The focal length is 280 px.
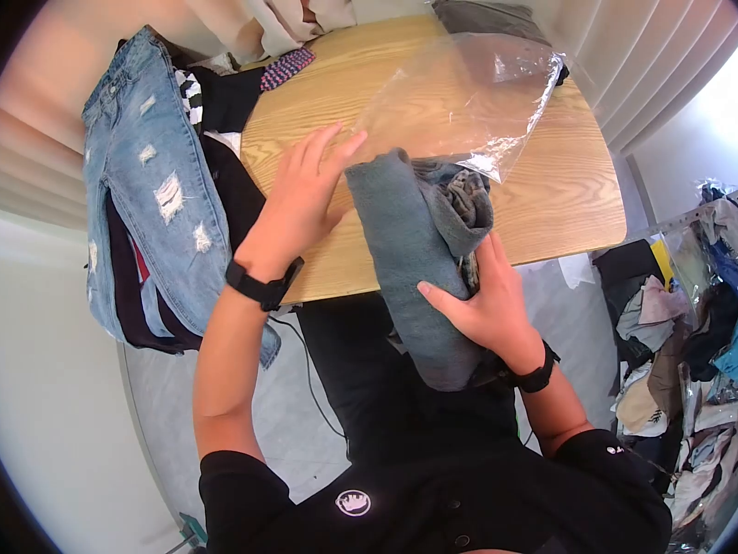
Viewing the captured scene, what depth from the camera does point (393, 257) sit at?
0.891 ft

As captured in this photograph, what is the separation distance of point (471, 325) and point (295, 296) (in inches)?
10.12

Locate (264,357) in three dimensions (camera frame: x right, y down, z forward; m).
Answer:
(-0.215, 0.164, 0.536)

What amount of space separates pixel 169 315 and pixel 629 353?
58.20 inches

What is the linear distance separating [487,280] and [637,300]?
3.415 ft

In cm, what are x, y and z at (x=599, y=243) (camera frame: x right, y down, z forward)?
(35.9, -5.0, 33.3)

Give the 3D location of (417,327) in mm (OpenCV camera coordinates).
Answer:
(53, 56, 310)

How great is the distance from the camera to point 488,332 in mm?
264

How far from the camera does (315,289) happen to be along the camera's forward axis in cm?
40.6

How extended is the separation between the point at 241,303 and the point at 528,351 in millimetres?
303

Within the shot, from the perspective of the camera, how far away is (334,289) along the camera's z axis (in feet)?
1.322

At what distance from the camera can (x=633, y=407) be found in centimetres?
64.4

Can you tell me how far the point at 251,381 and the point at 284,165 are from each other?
0.255 metres

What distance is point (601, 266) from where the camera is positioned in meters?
0.866

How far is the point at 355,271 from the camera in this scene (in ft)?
1.304

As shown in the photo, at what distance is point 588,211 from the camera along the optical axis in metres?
0.336

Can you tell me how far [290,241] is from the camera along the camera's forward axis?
270 mm
